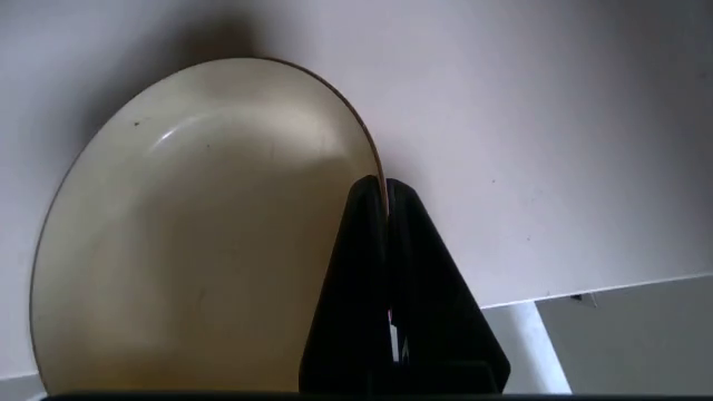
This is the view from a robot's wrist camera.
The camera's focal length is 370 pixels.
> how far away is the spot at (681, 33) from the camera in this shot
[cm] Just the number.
17.4
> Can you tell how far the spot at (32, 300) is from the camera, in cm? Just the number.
14.4
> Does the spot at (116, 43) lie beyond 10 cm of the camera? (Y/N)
Y
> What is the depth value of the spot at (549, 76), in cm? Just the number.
16.4
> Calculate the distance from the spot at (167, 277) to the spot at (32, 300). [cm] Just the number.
4.9
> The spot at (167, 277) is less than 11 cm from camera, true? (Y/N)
N
